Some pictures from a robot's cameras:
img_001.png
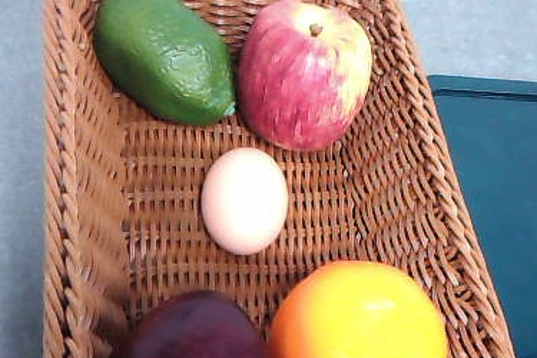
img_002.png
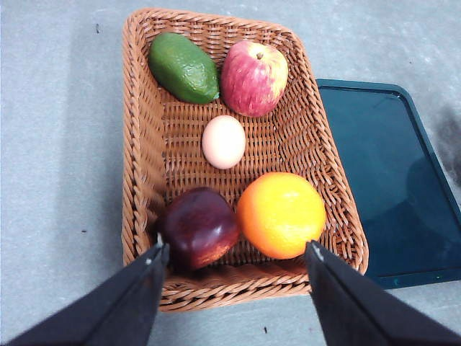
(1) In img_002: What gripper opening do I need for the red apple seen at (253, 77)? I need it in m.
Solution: 0.069 metres
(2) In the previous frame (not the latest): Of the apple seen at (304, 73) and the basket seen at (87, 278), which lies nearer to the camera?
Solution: The basket
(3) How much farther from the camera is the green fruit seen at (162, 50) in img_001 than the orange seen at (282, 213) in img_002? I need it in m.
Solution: 0.058 metres
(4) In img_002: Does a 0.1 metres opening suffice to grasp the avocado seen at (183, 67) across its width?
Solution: Yep
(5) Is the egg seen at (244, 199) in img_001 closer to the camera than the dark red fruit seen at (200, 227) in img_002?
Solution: Nope
